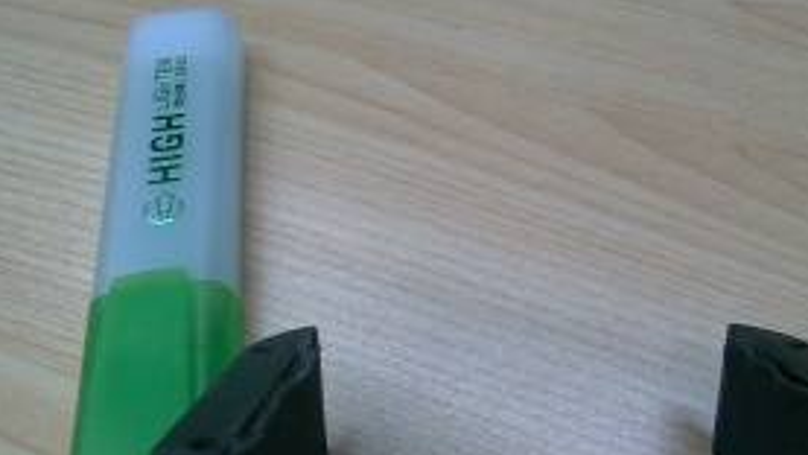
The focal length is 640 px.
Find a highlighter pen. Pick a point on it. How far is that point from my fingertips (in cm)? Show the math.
Where the fingertips would meet: at (515, 357), depth ≈ 11.2 cm
Highlighter pen: at (164, 336), depth ≈ 10.3 cm
Forward = object depth − fingertip depth = 10.3 − 11.2 = -0.9 cm
Right of the fingertips ≈ -5.8 cm
Down from the fingertips ≈ -0.4 cm
Straight-line distance = √(forward² + right² + down²) = √((-0.9)² + (-5.8)² + (-0.4)²) = 5.9 cm
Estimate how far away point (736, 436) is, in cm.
8.8
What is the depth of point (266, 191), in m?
0.139
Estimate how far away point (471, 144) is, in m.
0.145
